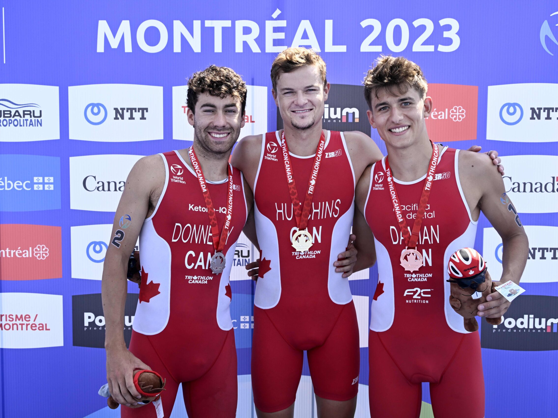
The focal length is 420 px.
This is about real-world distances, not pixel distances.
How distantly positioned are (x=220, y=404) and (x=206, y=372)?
177 mm

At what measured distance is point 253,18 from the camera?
2.99 m

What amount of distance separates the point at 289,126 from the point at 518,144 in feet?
5.94

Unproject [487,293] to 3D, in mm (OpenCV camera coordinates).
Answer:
(865, 353, 1755)

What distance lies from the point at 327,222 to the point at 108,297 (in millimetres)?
1171

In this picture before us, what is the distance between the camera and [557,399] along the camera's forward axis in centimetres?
316

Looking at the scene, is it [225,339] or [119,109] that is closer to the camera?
[225,339]

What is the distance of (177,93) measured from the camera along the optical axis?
10.1 feet

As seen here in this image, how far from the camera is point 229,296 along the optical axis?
88.8 inches

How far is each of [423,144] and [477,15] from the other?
4.83 ft

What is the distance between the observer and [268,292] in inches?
92.4

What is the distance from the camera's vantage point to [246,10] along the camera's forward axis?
2.99 m

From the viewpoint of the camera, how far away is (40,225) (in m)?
3.21

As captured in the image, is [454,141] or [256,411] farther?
[454,141]

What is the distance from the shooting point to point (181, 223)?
212 cm

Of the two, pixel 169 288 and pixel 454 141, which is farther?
pixel 454 141

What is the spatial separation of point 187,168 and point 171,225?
1.02ft

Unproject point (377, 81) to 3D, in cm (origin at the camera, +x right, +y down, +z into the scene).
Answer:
(49, -64, 212)

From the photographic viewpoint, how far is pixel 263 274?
7.80ft

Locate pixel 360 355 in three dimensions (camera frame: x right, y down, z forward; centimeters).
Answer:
(50, 90, 260)

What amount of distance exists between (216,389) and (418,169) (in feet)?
4.99
